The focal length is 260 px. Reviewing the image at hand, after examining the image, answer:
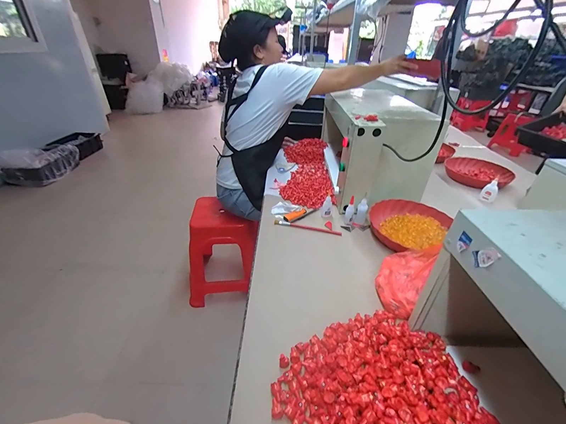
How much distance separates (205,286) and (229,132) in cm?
79.7

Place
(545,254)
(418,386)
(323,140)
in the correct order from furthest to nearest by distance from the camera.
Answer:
(323,140), (418,386), (545,254)

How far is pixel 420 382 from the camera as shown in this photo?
0.41 metres

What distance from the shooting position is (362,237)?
0.79 metres

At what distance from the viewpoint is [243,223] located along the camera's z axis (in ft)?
4.12

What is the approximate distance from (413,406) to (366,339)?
0.373 ft

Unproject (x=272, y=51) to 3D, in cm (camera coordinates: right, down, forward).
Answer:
(-4.4, -68.0, 111.1)

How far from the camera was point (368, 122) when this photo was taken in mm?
728

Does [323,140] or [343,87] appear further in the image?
[323,140]

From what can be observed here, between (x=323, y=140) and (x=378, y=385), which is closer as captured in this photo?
(x=378, y=385)

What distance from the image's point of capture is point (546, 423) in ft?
1.25

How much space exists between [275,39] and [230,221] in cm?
80.6

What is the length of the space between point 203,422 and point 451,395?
3.648 feet

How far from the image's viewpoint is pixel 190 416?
1.12 metres

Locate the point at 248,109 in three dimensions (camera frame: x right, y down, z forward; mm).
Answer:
(-141, -419, 1072)

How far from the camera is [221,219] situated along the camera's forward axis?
1271 millimetres

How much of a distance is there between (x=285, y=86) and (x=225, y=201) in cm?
53.7

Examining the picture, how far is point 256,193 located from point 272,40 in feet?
2.11

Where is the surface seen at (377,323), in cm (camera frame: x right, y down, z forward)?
(17.6, 21.0, 49.6)

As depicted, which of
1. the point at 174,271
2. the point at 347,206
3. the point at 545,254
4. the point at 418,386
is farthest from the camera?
the point at 174,271

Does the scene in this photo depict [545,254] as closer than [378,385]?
Yes

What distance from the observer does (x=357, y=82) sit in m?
1.13

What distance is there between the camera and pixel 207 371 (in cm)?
120.7
